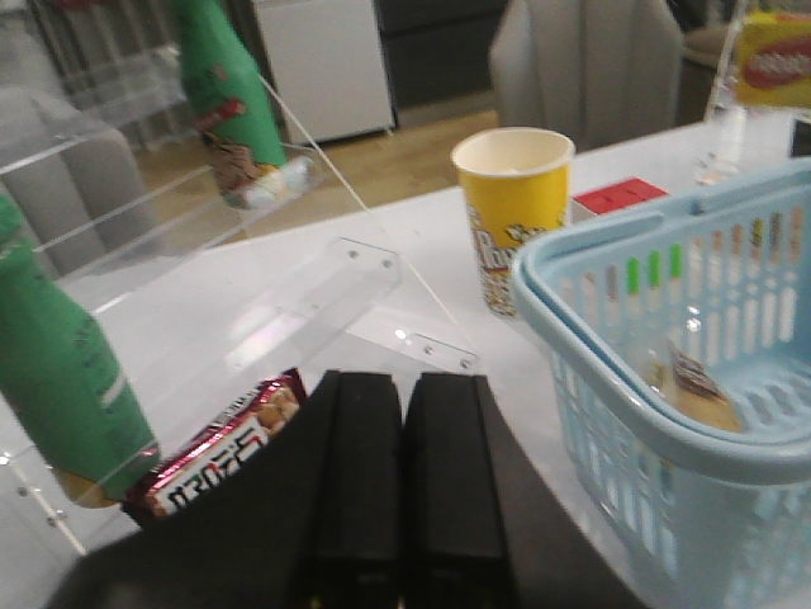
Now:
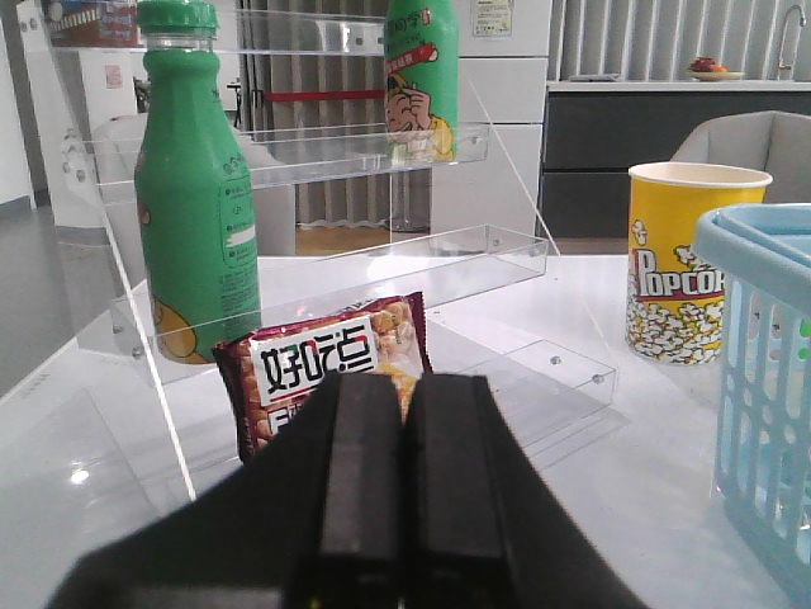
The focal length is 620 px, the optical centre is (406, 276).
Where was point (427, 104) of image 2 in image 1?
[250, 155]
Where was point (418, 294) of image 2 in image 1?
[294, 371]
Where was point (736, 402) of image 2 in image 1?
[567, 405]
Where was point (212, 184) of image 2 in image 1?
[70, 367]
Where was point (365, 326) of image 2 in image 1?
[254, 427]
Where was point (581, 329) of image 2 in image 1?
[444, 291]
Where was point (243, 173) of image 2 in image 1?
[95, 337]
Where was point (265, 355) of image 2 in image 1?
[172, 496]
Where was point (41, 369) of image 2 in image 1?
out of view
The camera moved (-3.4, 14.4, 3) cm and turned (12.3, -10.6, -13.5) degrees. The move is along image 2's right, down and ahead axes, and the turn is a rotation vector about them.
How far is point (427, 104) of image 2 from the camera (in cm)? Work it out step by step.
Match in image 1: (250, 155)
Lens distortion: small
Without the rotation = (250, 155) rotated by (-12.3, 10.6, 13.5) degrees = (385, 272)
Disparity in y = 272 - 104 = 168 px
Pixels from centre = 272 - 276 = -4 px
Depth = (focal length * move down - pixels from centre * move ahead) / disparity = (620 * 14.4 - (-4) * 3) / 168 = (8928 - (-12)) / 168 = 8940 / 168 = 53.2 cm
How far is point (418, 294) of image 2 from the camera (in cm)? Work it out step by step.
Match in image 1: (294, 371)
Lens distortion: small
Without the rotation = (294, 371) rotated by (-12.3, 10.6, 13.5) degrees = (371, 493)
Disparity in y = 493 - 294 = 199 px
Pixels from centre = 493 - 276 = 217 px
Depth = (focal length * move down - pixels from centre * move ahead) / disparity = (620 * 14.4 - 217 * 3) / 199 = (8928 - 651) / 199 = 8277 / 199 = 41.6 cm
